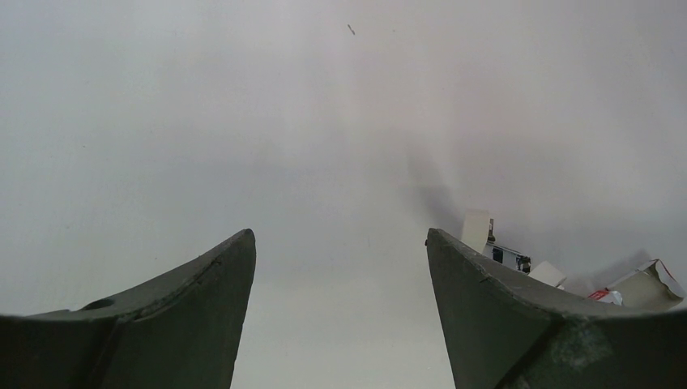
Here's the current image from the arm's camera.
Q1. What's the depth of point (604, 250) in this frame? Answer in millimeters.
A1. 322 millimetres

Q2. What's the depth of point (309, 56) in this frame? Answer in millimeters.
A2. 316 millimetres

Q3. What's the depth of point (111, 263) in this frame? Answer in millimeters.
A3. 222 millimetres

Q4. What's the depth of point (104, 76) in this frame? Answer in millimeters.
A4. 263 millimetres

